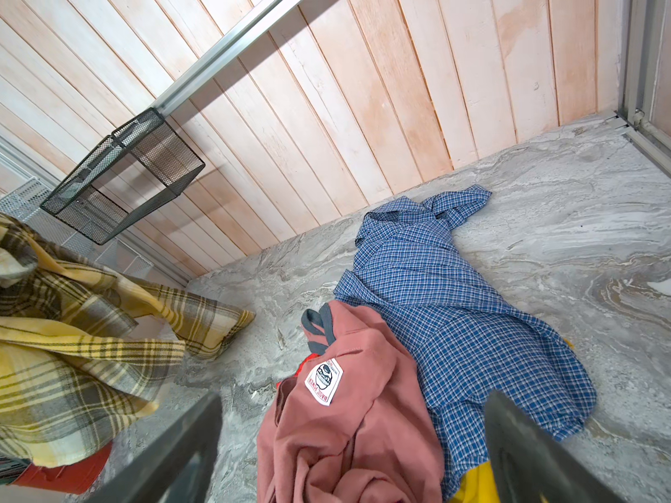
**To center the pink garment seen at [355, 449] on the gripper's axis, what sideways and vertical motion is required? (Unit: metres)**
Right by 0.006 m; down by 0.196 m

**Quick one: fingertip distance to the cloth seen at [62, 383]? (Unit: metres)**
About 0.412 m

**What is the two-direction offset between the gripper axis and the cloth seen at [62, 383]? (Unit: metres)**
Left by 0.328 m; down by 0.189 m

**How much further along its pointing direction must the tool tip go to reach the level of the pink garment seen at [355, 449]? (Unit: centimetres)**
About 9.7 cm

